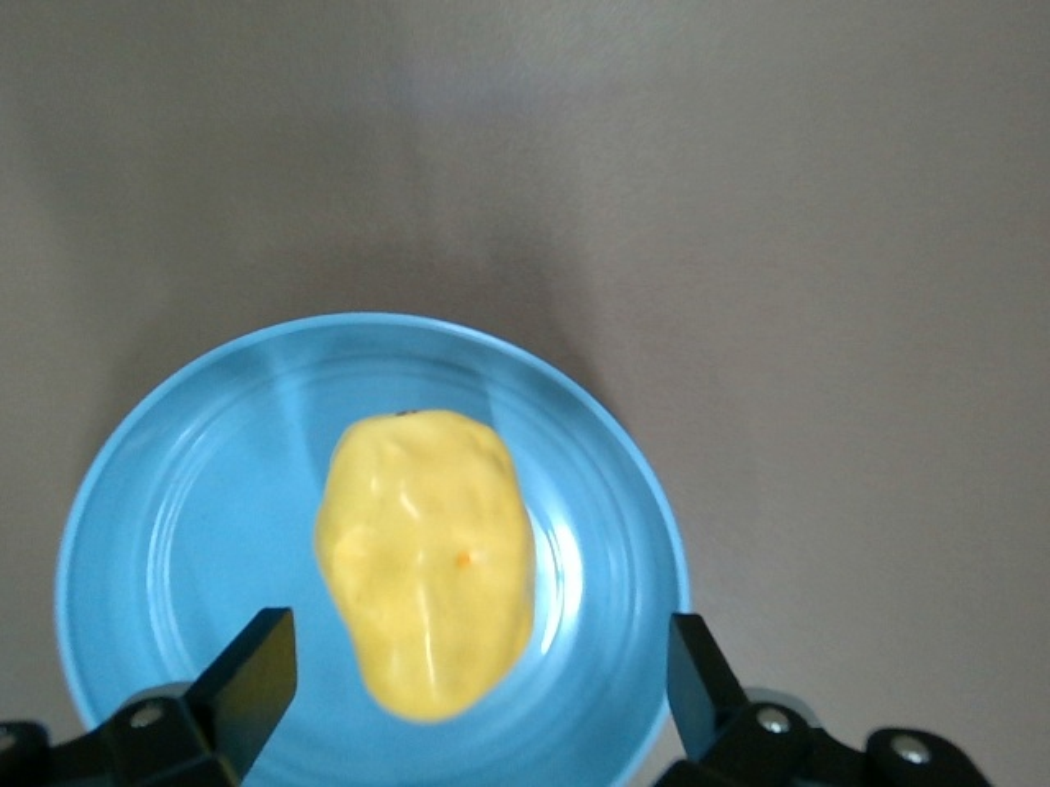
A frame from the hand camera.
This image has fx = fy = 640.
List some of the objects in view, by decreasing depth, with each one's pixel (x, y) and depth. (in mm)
blue plastic plate: [194, 517], 211 mm
yellow potato: [425, 546], 163 mm

